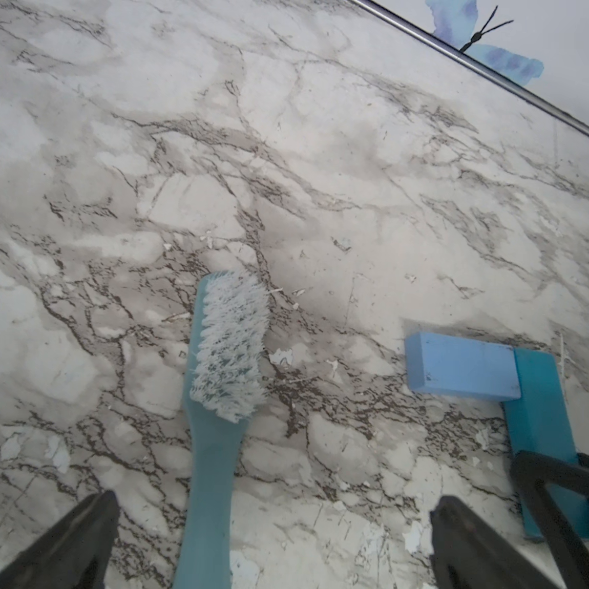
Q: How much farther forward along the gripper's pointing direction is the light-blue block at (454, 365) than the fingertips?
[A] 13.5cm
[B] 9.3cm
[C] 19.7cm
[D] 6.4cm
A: [B]
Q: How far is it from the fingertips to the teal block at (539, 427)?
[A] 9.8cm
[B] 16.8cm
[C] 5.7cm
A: [B]
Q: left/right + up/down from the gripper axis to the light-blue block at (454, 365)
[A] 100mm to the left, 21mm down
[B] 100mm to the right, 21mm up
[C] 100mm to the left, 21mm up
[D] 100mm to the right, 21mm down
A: [D]
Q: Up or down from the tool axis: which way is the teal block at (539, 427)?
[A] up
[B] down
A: [B]
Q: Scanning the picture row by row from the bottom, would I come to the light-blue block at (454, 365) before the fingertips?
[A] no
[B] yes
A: [A]
